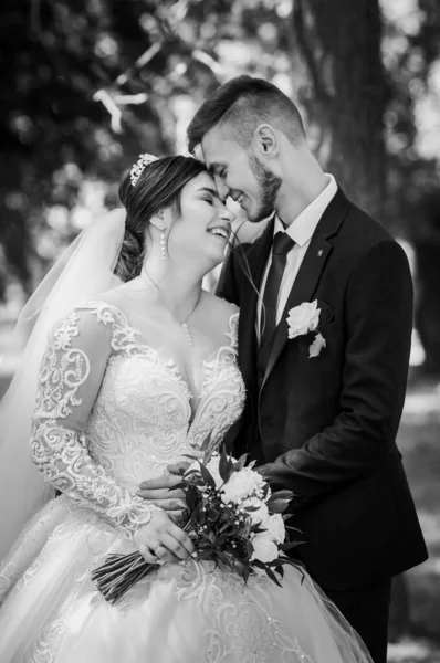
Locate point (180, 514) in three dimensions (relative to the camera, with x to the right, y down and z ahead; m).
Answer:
(-0.14, 0.65, 3.46)

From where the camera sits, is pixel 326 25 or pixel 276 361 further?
pixel 326 25

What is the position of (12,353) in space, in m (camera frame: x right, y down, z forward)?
(-0.85, 0.09, 4.05)

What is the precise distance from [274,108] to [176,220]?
615mm

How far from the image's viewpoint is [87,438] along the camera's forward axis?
149 inches

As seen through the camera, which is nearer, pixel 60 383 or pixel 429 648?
pixel 60 383

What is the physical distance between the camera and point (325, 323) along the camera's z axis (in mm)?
3686

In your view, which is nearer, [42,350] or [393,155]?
[42,350]

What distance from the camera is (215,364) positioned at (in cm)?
394

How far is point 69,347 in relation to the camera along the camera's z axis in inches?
143

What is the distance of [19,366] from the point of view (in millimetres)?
4035

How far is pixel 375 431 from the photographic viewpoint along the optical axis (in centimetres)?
361

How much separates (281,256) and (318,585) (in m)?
1.31

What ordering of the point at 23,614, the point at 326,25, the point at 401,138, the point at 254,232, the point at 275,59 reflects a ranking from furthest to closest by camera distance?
the point at 401,138 → the point at 275,59 → the point at 326,25 → the point at 254,232 → the point at 23,614

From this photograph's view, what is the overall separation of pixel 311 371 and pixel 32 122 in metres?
7.13

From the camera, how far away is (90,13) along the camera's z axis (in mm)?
10008

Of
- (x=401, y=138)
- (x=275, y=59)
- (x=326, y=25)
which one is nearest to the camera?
(x=326, y=25)

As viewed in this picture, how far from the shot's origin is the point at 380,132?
5727 mm

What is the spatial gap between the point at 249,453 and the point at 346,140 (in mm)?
2243

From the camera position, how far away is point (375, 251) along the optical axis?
3.65 m

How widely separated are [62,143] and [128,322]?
663 centimetres

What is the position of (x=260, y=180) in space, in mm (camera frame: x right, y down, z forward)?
(161, -602, 3920)

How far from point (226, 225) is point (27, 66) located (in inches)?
253
